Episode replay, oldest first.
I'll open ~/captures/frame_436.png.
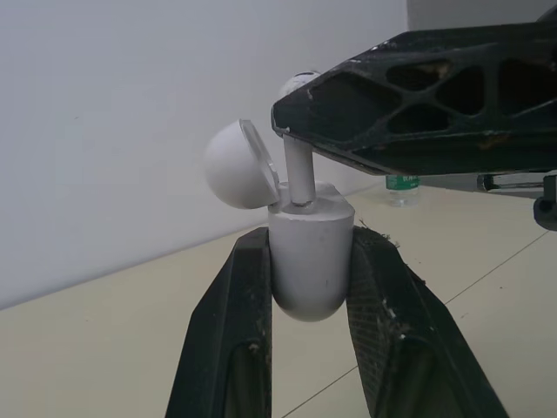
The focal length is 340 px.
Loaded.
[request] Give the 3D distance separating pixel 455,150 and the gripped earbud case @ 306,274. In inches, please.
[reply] 1.6 in
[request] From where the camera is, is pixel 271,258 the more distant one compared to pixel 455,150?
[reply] yep
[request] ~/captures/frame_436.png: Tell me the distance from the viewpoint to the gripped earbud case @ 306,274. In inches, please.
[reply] 3.1 in
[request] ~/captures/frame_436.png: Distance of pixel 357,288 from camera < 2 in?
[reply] nope
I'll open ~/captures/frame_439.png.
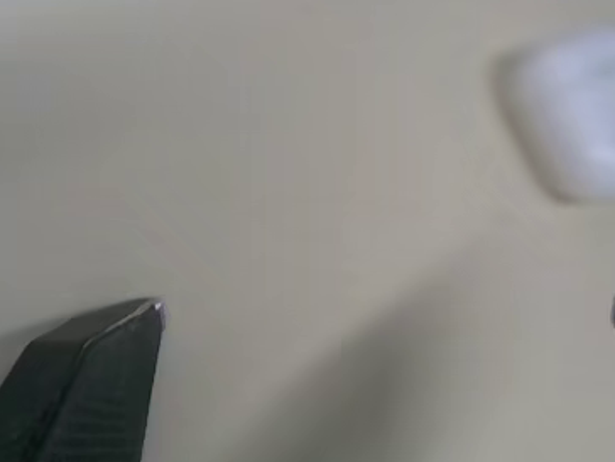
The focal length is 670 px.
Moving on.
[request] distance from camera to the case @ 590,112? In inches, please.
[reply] 6.8 in
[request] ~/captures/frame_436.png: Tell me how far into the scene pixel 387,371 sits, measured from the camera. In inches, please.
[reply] 2.5 in
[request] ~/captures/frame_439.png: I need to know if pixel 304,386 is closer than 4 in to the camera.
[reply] nope
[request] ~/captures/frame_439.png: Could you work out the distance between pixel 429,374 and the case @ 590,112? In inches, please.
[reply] 3.4 in
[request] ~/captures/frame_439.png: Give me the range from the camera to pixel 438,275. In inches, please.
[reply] 5.9 in
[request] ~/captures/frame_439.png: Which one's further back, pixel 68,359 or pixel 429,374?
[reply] pixel 429,374
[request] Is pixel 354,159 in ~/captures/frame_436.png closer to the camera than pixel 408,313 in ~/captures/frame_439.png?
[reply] yep
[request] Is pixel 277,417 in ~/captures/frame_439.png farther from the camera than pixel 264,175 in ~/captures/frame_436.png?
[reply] yep
